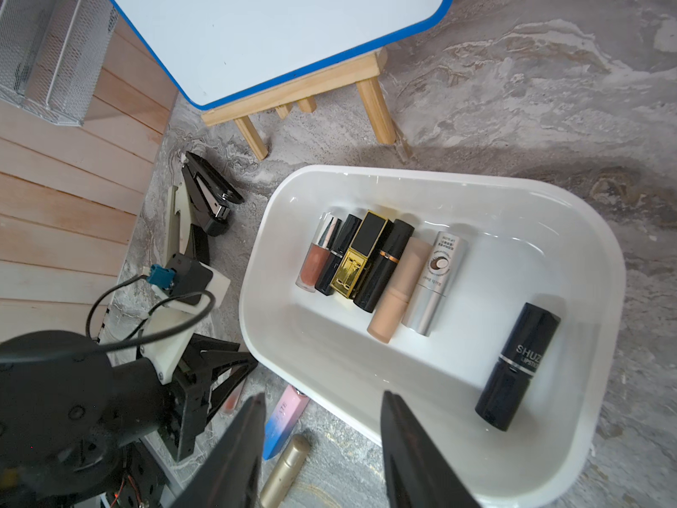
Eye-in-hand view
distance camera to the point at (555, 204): 163mm
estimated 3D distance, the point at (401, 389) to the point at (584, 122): 230mm
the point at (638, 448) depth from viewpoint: 169mm
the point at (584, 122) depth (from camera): 210mm
